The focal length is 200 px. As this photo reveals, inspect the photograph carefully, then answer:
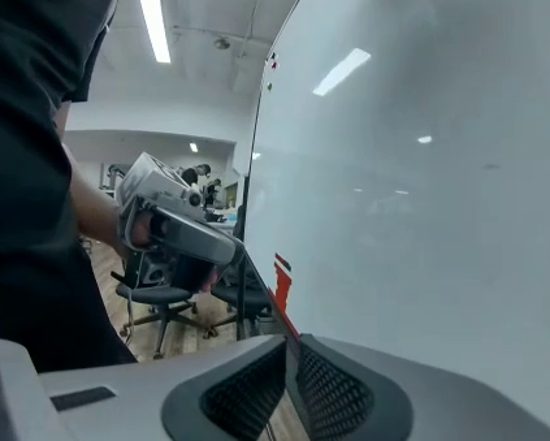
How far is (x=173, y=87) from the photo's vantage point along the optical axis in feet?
8.793

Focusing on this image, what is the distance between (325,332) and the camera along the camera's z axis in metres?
0.225

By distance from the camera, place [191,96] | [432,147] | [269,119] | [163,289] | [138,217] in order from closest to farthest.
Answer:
[432,147] → [138,217] → [269,119] → [163,289] → [191,96]

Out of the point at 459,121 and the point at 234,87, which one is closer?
the point at 459,121

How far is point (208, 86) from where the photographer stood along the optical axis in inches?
112.43

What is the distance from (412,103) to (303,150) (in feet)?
0.729

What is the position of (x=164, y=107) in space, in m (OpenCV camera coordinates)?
(-1.746, -1.791, 2.740)

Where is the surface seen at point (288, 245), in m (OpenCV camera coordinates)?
(0.025, 0.048, 0.379)

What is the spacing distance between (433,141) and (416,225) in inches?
2.55

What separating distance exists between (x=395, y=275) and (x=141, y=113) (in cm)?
378.7

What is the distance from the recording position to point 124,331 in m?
1.250

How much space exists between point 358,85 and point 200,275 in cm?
28.9

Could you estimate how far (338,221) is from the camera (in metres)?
0.226

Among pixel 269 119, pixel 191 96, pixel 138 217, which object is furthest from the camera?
pixel 191 96

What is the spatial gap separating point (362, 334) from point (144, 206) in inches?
10.54

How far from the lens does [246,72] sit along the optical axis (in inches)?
101.35

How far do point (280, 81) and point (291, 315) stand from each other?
0.638 m

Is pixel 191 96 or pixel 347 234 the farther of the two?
pixel 191 96

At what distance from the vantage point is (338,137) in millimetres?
236

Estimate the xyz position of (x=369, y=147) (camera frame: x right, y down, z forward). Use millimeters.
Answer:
(94, -75, 180)

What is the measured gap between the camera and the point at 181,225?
0.182 meters

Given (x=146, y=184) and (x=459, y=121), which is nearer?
(x=459, y=121)

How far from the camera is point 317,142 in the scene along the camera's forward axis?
0.290 metres
